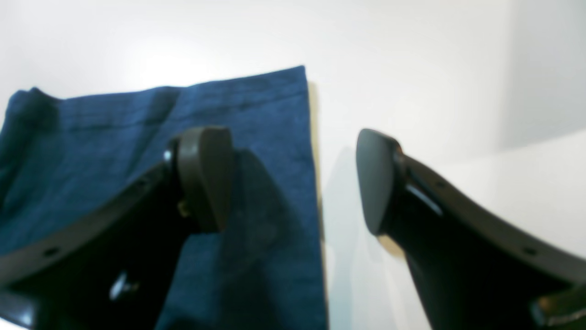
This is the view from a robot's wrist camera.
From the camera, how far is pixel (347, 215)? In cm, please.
About 11.4 cm

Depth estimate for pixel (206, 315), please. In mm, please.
About 102 mm

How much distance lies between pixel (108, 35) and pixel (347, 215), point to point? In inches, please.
About 6.3 in

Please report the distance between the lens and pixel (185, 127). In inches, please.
About 5.0 in

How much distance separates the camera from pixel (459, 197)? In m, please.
About 0.066 m

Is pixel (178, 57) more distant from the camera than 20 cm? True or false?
False

